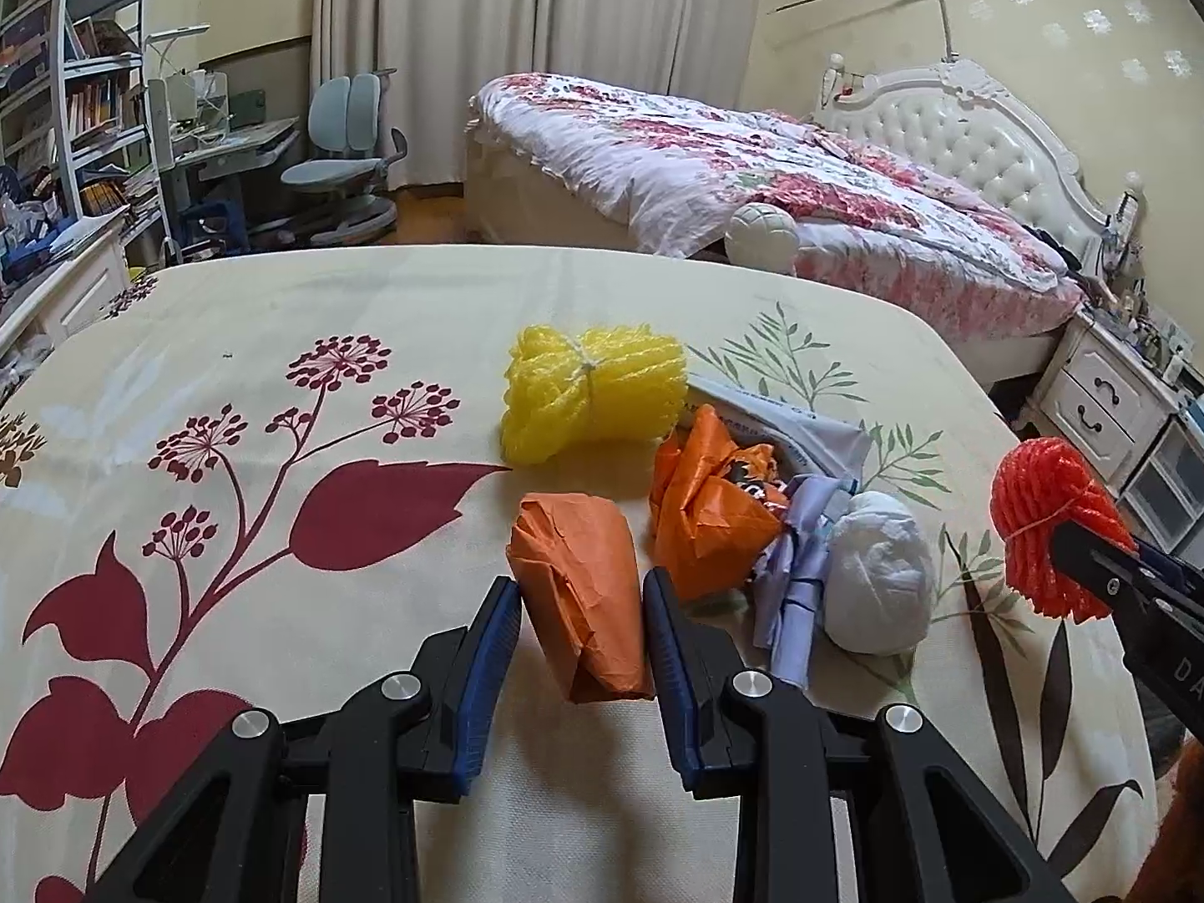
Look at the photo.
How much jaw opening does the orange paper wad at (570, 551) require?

2.6 centimeters

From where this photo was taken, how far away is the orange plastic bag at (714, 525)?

The camera is 14.0 centimeters from the orange plastic bag at (714, 525).

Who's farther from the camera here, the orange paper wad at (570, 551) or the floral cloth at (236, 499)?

Probably the floral cloth.

